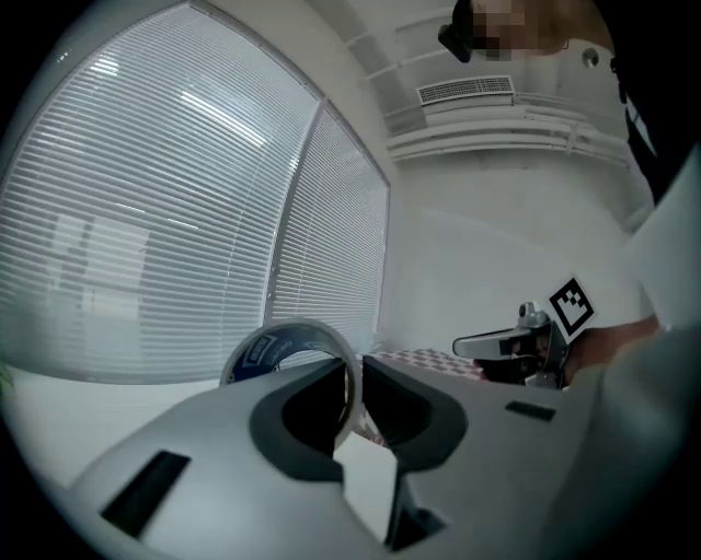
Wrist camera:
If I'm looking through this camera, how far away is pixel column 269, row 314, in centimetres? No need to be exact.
Looks like 59 cm.
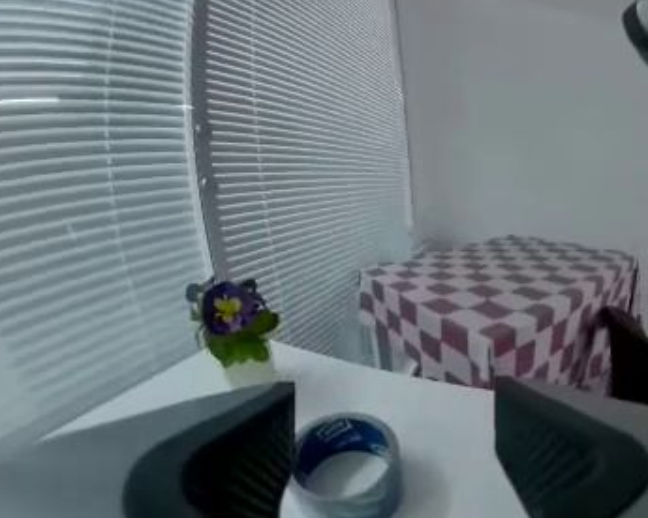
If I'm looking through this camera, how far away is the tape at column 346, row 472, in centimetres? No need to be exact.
Looks like 21 cm.
